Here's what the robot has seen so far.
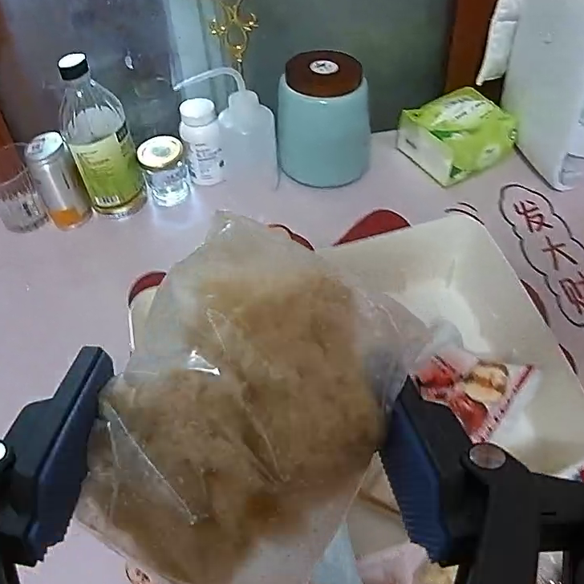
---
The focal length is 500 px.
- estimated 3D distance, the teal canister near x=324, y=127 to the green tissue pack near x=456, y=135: 162 mm.
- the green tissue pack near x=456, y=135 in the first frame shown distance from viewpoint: 524 mm.
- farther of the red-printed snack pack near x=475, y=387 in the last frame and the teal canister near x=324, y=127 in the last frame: The teal canister.
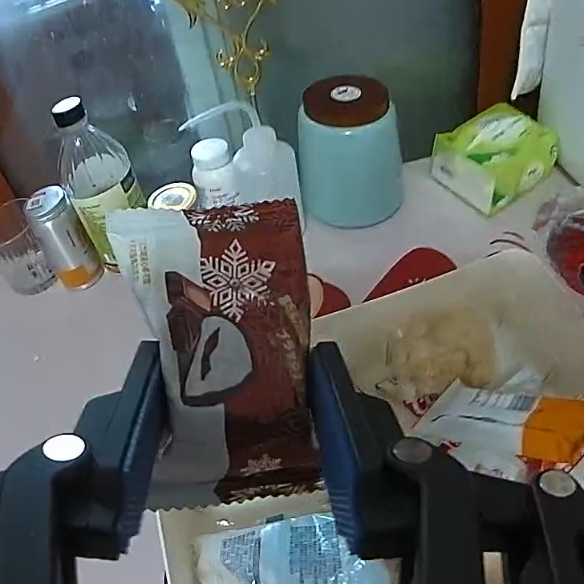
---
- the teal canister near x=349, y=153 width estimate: 105 mm.
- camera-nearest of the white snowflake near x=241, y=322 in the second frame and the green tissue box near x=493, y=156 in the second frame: The white snowflake.
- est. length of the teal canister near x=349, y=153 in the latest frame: 159 mm.
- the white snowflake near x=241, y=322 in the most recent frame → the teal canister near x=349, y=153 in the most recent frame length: 370 mm.
